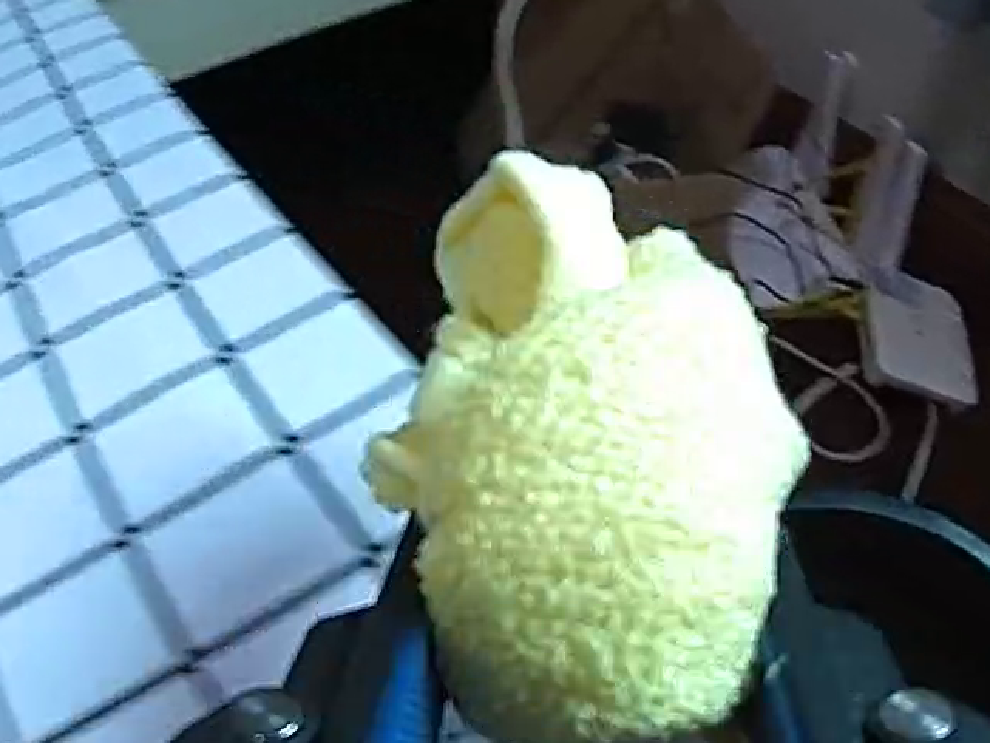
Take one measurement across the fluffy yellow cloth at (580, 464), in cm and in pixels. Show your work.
Real span ≈ 4.4 cm
Edges: (405, 419), (780, 517)
Span in the image = √((780 - 405)² + (517 - 419)²) = 388 px
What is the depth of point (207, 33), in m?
0.696
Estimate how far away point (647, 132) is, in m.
1.043
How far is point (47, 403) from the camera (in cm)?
22.3
